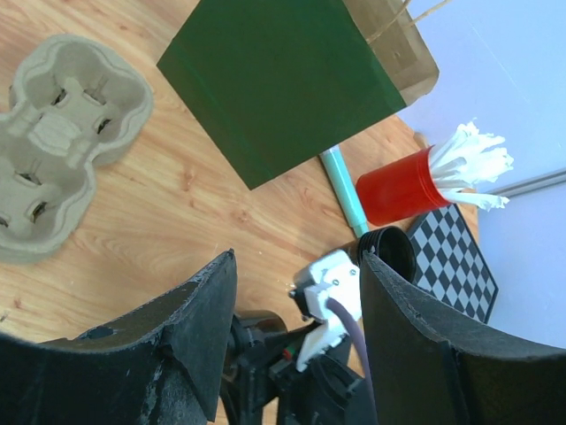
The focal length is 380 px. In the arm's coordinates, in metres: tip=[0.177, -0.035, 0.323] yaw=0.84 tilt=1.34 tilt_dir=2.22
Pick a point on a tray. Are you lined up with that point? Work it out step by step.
Tray: at (52, 133)
Where the gripper would land if lowered vertically: (91, 324)
Error right in the image: about -0.080 m
Error up in the image: about 0.145 m
Image right, in the arm's axes = (cos(yaw), sin(yaw)) = (cos(0.84), sin(0.84)) = (0.667, 0.745)
Image up, in the arm's axes = (-sin(yaw), cos(yaw)) = (-0.745, 0.667)
Move = error right * image right + error up * image up = -0.080 * (0.667, 0.745) + 0.145 * (-0.745, 0.667) = (-0.161, 0.037) m
Target = tip + move = (0.177, -0.035) + (-0.161, 0.037) = (0.016, 0.002) m
Distance to move = sqrt((-0.161)^2 + 0.037^2) = 0.165 m
Lined up (within 0.02 m)? 0.165 >= 0.02, so no
